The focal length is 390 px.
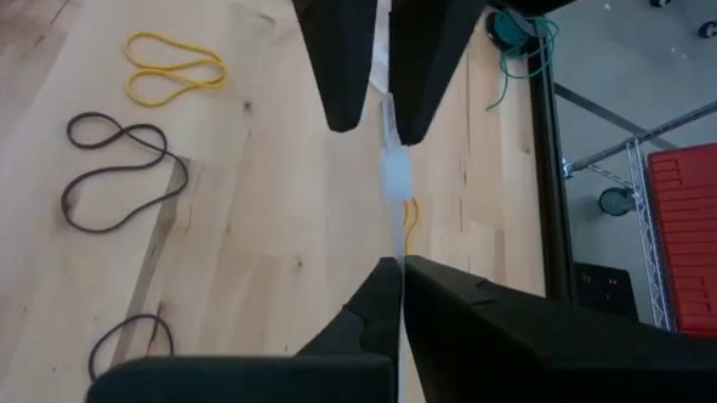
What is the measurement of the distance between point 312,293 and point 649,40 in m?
3.140

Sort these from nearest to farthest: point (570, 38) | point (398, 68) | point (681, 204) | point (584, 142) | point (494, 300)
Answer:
1. point (494, 300)
2. point (398, 68)
3. point (681, 204)
4. point (584, 142)
5. point (570, 38)

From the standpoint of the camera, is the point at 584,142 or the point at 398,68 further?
the point at 584,142

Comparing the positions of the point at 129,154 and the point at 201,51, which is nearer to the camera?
the point at 129,154

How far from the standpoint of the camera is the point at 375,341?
6.2cm

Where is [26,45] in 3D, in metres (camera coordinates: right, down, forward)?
(-0.222, -0.104, 0.261)

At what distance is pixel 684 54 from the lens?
105.55 inches

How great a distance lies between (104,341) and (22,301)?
0.160 ft

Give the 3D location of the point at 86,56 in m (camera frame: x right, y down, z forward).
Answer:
(-0.192, -0.102, 0.275)

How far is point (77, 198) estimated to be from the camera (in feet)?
0.807

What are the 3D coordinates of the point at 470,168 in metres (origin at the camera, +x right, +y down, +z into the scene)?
(0.115, -0.034, 0.404)

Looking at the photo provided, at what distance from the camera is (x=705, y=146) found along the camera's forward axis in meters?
1.132

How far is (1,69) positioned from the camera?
0.251 meters

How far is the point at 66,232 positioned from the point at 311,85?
0.703 ft

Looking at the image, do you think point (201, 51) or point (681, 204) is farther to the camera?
point (681, 204)

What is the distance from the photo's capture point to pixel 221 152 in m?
0.296

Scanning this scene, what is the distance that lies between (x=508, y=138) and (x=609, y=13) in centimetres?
260.5

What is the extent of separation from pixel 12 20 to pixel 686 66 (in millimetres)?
3506

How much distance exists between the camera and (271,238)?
29.1cm

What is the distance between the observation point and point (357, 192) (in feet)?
1.101

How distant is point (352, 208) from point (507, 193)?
186mm

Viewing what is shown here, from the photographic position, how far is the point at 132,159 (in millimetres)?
267

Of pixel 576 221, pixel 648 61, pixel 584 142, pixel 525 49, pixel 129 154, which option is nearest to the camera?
pixel 129 154
